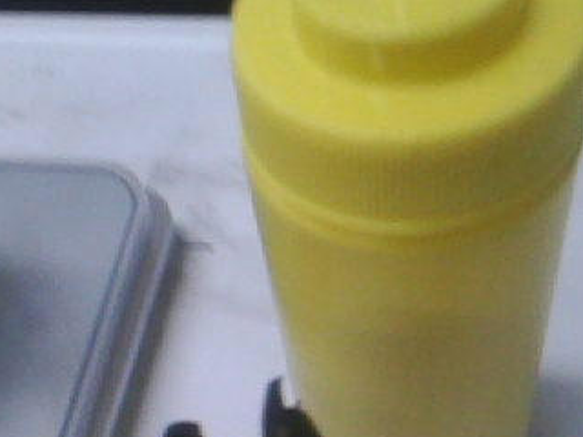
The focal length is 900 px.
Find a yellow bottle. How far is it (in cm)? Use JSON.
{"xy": [416, 31], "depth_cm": 13.4}
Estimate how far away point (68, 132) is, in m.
0.396
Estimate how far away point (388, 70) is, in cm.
13.8
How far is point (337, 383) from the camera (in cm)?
19.5
